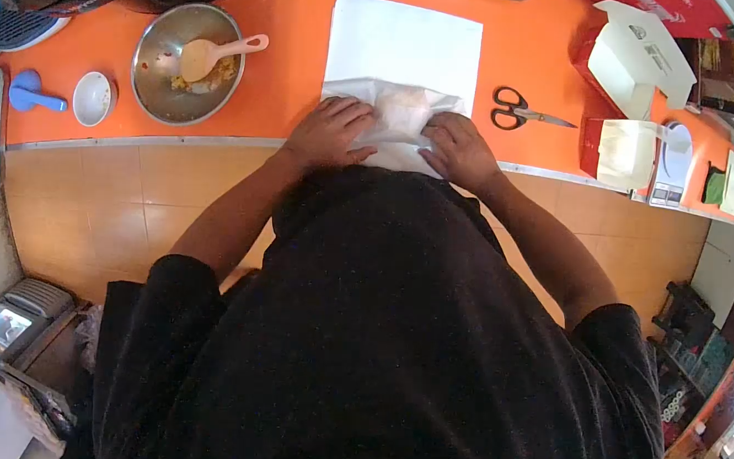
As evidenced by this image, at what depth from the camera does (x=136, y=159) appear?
1.24m

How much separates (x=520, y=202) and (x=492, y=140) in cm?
14.1

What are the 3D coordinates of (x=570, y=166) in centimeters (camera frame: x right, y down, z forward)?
(40.4, -11.9, 57.1)

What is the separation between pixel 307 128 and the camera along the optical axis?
1.520 feet

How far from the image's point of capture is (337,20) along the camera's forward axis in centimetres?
46.5

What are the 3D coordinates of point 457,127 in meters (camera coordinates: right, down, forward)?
(0.139, -0.153, 0.487)

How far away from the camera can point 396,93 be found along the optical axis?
0.47 metres

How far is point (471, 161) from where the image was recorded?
48.5 cm

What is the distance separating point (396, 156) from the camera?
534 mm

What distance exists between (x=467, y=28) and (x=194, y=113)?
473 mm

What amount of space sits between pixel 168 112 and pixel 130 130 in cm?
12.2

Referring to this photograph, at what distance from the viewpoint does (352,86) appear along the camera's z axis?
49.6 cm

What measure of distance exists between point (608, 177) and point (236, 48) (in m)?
0.70

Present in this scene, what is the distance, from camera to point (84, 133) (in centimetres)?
47.7

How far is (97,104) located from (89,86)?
0.133 ft

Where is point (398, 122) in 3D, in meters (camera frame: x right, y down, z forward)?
(0.048, -0.158, 0.481)

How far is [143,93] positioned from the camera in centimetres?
41.7
